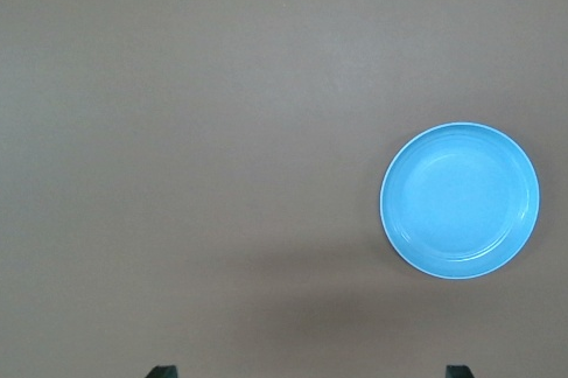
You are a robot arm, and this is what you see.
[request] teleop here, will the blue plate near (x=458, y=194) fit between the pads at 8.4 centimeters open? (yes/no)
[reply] No
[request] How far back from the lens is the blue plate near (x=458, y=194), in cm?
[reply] 57.5 centimeters
